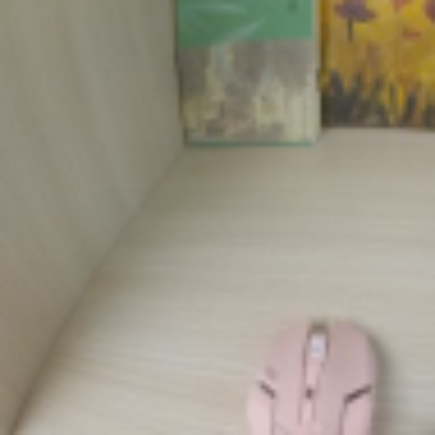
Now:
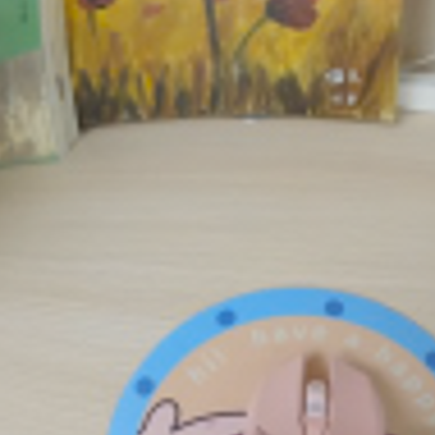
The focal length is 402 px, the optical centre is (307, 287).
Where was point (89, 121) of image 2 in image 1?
[333, 119]
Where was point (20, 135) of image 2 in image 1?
[268, 116]
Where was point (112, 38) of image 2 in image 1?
[370, 50]
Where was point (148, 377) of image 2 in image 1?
out of view
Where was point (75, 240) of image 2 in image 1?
[387, 204]
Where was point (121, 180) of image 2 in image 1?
[401, 167]
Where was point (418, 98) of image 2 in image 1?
out of view
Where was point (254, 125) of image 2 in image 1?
out of view
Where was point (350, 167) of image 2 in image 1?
out of view
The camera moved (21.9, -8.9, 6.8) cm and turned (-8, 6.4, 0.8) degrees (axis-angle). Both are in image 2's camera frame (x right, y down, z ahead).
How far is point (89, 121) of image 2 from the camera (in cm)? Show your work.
In image 1: (333, 119)
Lens distortion: too large to triangulate
Estimated depth ≈ 36.6 cm
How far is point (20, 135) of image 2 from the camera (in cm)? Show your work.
In image 1: (268, 116)
Lens distortion: too large to triangulate
Estimated depth ≈ 32.9 cm
